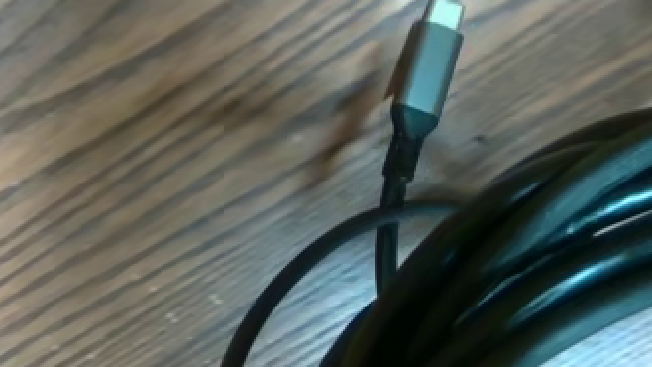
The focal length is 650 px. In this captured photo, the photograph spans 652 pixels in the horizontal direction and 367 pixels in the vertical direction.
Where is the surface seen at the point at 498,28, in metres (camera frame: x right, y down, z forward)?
(0.041, -0.036, 0.153)

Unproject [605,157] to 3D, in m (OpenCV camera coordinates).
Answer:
(0.031, -0.003, 0.071)

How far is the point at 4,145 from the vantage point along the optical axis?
0.153 m

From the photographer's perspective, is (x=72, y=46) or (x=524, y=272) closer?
(x=524, y=272)

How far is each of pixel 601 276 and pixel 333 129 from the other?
0.313ft

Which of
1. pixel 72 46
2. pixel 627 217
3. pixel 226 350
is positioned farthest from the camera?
pixel 226 350

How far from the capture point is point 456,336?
0.244ft

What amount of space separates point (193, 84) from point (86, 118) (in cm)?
2.6

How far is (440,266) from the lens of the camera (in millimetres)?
78

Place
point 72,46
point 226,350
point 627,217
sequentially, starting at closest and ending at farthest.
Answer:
point 627,217, point 72,46, point 226,350

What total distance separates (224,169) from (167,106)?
2.0cm

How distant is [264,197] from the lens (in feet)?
0.532

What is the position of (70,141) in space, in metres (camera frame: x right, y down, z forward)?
(-0.060, -0.010, 0.154)

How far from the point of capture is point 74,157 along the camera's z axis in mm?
155

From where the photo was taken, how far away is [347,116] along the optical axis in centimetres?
15.7

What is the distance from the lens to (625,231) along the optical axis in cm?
7.0

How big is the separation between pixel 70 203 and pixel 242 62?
2.14 inches

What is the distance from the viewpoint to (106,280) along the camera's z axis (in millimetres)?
166

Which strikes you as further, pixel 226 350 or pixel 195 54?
pixel 226 350

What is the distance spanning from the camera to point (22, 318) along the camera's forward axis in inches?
6.60

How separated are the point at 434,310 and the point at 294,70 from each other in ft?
0.291

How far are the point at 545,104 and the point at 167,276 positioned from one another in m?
0.106
